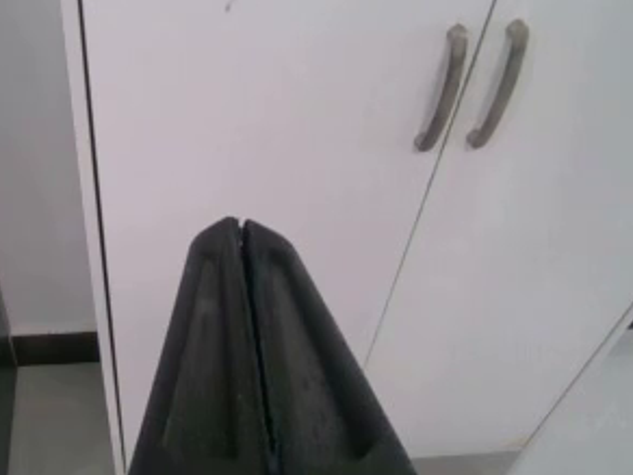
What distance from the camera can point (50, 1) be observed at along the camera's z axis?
2.488 ft

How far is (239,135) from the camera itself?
1.793 feet

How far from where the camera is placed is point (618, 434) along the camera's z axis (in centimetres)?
128.6

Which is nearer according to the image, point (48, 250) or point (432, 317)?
point (432, 317)

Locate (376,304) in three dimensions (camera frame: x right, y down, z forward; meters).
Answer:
(0.055, 0.069, 0.746)

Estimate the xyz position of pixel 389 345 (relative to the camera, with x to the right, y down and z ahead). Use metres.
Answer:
(0.074, 0.120, 0.809)

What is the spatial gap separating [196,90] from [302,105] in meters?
0.082

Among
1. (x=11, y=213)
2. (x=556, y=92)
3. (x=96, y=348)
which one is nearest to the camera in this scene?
(x=556, y=92)

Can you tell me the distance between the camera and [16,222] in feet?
3.193

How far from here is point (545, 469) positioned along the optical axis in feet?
4.003

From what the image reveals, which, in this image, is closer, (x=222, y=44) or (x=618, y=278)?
(x=222, y=44)

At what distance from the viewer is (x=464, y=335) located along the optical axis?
32.50 inches

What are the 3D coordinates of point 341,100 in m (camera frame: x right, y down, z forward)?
(0.015, -0.100, 0.549)

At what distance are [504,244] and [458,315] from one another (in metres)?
0.108

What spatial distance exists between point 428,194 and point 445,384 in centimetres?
33.6

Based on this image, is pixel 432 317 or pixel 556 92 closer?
pixel 556 92

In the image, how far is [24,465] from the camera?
1.056 meters

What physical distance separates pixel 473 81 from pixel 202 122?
8.02 inches

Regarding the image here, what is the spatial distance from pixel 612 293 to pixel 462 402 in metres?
0.226

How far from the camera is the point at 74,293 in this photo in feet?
3.606

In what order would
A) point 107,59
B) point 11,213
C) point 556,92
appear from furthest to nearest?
point 11,213 → point 556,92 → point 107,59

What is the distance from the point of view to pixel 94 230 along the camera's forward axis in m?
0.571

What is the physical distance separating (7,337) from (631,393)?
106.7 centimetres
